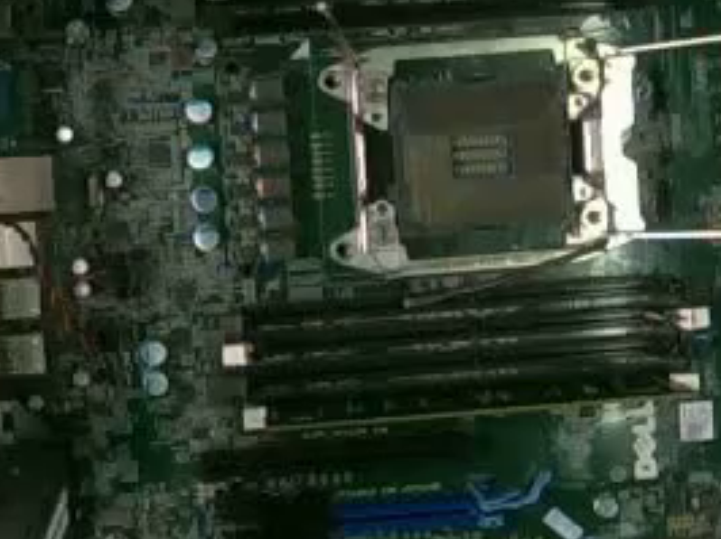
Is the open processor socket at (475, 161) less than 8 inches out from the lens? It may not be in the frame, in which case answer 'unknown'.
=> no
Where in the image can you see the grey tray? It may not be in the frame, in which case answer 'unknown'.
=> unknown
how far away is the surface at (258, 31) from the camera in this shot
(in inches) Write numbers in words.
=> fourteen inches
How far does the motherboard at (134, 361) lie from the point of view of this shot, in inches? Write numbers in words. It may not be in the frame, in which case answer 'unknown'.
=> fourteen inches
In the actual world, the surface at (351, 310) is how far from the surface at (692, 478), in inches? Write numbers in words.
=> five inches
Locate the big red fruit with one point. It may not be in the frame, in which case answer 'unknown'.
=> unknown
